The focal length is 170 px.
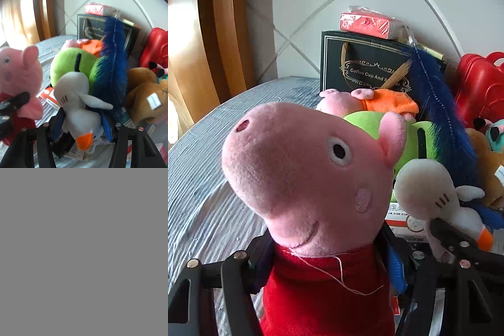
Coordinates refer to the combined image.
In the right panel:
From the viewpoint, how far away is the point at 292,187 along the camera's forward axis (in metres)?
0.069

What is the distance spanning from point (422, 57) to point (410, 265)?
309mm

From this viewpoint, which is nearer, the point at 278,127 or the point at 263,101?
the point at 278,127

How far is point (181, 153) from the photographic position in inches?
10.79

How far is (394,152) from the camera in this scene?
0.323 feet

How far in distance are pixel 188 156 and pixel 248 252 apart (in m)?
0.344

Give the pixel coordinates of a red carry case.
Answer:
(496,99)

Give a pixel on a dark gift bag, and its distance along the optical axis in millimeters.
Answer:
[367, 68], 330 millimeters

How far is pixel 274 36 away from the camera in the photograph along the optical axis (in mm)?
416

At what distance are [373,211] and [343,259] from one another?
3.0cm

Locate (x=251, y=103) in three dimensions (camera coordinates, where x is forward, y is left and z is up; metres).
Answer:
(0.399, 0.224, 0.177)

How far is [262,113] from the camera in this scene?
0.070 m

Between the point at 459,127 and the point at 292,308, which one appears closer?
the point at 292,308

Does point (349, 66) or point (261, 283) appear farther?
point (349, 66)

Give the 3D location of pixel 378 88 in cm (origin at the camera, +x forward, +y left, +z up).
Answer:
(35.0, -9.8, 18.0)

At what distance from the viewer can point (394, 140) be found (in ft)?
0.316

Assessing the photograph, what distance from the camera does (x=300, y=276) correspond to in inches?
3.06

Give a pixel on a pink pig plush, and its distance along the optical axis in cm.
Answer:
(306, 169), 7.2 cm

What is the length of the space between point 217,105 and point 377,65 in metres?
0.568

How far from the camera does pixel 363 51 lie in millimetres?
303
